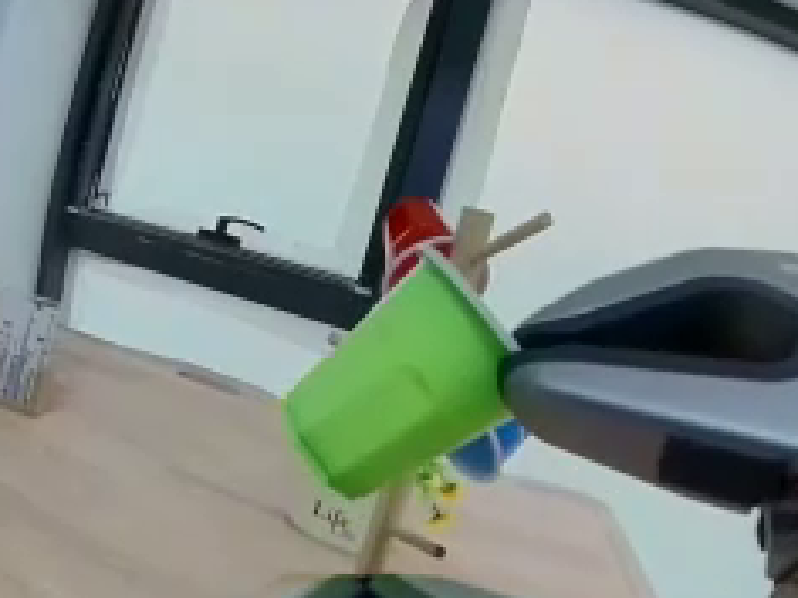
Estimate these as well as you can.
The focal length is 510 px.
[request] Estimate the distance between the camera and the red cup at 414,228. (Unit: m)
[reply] 0.357 meters
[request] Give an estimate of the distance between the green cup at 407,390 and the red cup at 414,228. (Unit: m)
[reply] 0.218 meters
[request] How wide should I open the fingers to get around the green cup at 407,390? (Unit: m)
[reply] 0.050 meters
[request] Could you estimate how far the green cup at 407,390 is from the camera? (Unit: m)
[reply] 0.158 meters
